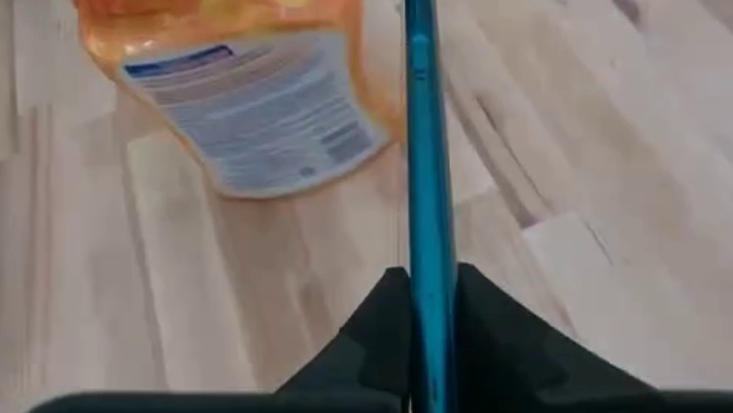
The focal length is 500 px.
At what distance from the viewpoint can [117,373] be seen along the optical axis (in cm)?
29.9

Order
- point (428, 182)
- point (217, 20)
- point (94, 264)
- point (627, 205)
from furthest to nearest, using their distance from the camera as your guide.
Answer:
point (94, 264) → point (627, 205) → point (217, 20) → point (428, 182)

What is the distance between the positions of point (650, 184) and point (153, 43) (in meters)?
0.264

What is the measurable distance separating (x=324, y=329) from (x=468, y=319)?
0.214m

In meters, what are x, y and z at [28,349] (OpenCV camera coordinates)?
(-0.213, 0.090, 0.318)

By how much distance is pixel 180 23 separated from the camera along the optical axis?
0.197 m

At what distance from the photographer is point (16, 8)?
0.461 m

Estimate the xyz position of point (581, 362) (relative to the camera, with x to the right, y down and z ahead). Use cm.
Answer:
(2.8, 2.0, 6.4)

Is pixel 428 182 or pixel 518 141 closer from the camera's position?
pixel 428 182

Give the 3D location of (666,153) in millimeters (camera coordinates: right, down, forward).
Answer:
(174, -31, 283)

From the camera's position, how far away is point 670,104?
294 millimetres

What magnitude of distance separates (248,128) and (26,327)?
0.212m

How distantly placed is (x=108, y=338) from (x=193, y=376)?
0.065 m

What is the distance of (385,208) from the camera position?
0.305 m

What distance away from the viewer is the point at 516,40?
1.098ft

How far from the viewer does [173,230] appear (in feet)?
1.084

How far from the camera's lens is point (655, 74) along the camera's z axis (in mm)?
304

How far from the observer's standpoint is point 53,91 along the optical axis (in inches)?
15.99

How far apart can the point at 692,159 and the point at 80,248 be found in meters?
0.387

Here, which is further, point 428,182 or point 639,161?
point 639,161

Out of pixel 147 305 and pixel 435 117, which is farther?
pixel 147 305

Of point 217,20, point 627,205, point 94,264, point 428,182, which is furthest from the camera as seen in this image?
point 94,264

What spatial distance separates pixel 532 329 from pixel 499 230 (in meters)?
0.217
